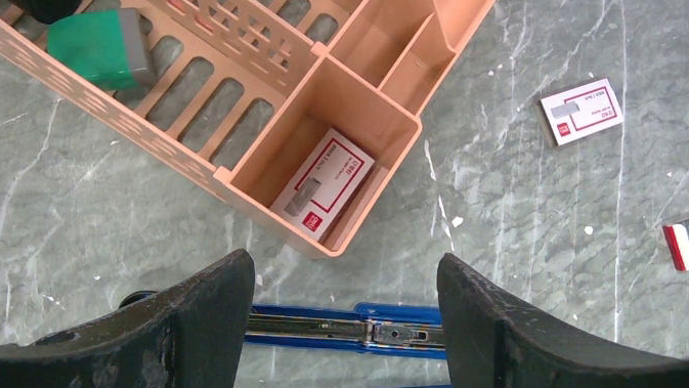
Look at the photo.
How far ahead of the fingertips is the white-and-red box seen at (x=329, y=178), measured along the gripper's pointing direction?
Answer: 11.5cm
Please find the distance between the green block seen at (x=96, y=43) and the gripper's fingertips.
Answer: 21.6cm
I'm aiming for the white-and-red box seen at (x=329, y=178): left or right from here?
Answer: left
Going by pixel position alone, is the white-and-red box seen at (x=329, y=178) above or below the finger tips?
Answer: above
